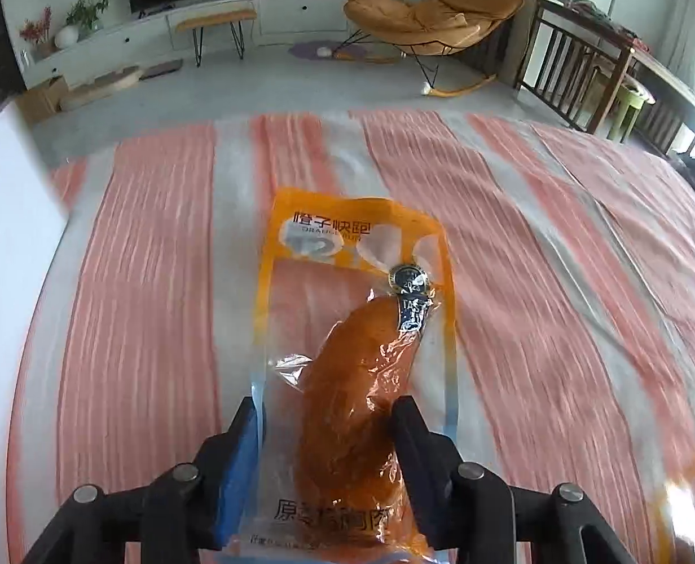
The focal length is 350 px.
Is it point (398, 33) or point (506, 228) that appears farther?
point (398, 33)

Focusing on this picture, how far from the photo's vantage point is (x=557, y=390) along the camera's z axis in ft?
0.407

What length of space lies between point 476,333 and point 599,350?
0.237 ft

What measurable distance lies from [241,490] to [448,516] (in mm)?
51

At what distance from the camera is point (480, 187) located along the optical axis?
198 mm

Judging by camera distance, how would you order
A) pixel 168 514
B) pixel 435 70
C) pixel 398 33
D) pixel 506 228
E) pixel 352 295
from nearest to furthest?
pixel 168 514 < pixel 352 295 < pixel 506 228 < pixel 398 33 < pixel 435 70

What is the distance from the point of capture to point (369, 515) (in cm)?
8.8

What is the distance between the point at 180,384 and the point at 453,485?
100 millimetres

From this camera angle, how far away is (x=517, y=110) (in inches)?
61.60

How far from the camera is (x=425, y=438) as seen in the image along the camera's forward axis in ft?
0.284

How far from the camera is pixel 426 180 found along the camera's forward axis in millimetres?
195

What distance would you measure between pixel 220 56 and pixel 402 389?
2529 mm

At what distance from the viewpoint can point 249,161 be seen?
19.6cm

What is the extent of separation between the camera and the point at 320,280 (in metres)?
0.147

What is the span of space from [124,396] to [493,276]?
0.554 feet

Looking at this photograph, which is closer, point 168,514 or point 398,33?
point 168,514

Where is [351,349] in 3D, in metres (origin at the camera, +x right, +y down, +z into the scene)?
(0.001, 0.022, 0.116)

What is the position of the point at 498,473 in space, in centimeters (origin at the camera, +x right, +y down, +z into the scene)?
(5.6, 6.7, 10.4)

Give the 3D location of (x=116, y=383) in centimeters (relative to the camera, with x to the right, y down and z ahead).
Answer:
(-9.1, 3.8, 11.2)

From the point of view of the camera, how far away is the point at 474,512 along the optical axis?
0.058 m

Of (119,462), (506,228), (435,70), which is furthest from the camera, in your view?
(435,70)

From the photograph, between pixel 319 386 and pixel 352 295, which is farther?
pixel 352 295

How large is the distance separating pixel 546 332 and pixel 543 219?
83 mm
